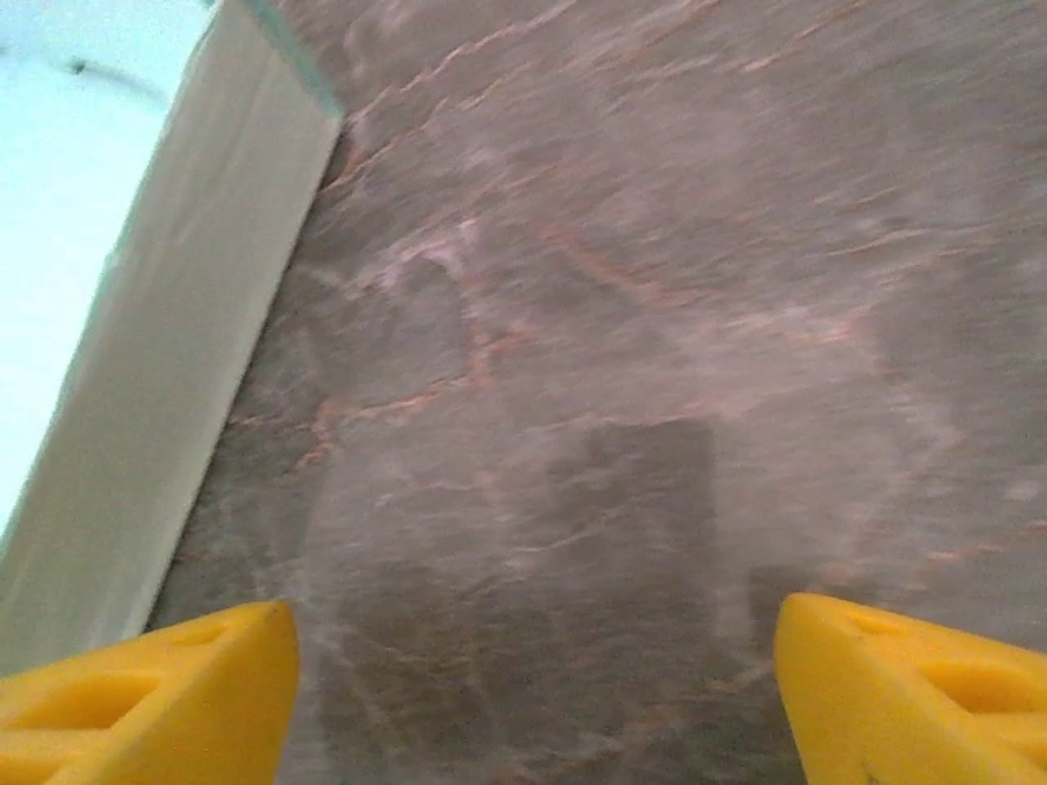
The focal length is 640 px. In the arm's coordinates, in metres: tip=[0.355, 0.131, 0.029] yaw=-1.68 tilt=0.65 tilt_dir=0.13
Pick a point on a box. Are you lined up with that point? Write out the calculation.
Box: pixel (169, 126)
Where the gripper would land if it went straight down: (547, 612)
Offset right in the image ≈ -0.047 m
Offset up in the image ≈ 0.069 m
Image right, in the arm's axes = (cos(yaw), sin(yaw)) = (cos(-1.68), sin(-1.68)) = (-0.109, -0.994)
Image up, in the arm's axes = (-sin(yaw), cos(yaw)) = (0.994, -0.109)
Move = offset right * image right + offset up * image up = -0.047 * (-0.109, -0.994) + 0.069 * (0.994, -0.109) = (0.074, 0.039) m
Target = tip + move = (0.355, 0.131) + (0.074, 0.039) = (0.429, 0.170) m
Length of the move = sqrt(0.074^2 + 0.039^2) = 0.084 m
Lined up (within 0.02 m)? 0.084 >= 0.02, so no
